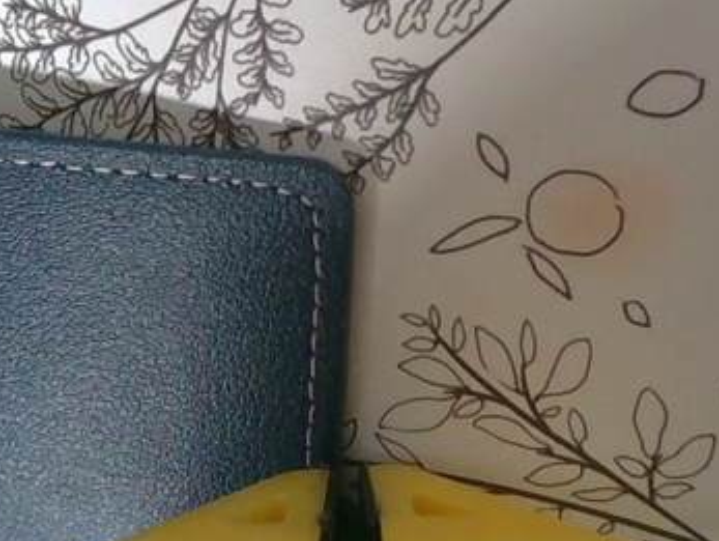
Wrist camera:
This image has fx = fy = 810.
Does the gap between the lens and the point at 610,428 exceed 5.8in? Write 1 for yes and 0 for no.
0
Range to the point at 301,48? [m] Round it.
0.08
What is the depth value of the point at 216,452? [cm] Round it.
10
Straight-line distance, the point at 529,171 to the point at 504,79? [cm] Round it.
1
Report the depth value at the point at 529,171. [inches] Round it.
3
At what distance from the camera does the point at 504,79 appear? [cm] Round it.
7
